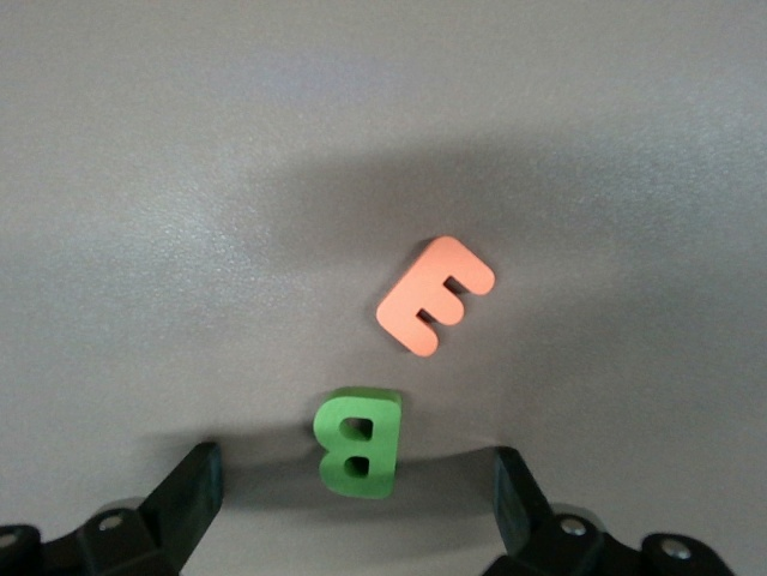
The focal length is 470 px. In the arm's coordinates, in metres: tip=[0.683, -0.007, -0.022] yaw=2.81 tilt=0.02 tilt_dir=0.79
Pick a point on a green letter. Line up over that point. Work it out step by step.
Green letter: pixel (357, 419)
Going straight down, the gripper lands at: (358, 468)
Gap right in the image: about 0.001 m
Gap up in the image: about 0.025 m
Image right, in the arm's axes = (cos(yaw), sin(yaw)) = (cos(2.81), sin(2.81)) = (-0.946, 0.326)
Image up, in the arm's axes = (-sin(yaw), cos(yaw)) = (-0.326, -0.946)
Move = gap right * image right + gap up * image up = 0.001 * (-0.946, 0.326) + 0.025 * (-0.326, -0.946) = (-0.009, -0.023) m
Target = tip + move = (0.683, -0.007) + (-0.009, -0.023) = (0.674, -0.030) m
Length of the move = sqrt((-0.009)^2 + (-0.023)^2) = 0.025 m
Lined up to begin with (within 0.02 m)? 0.025 >= 0.02, so no
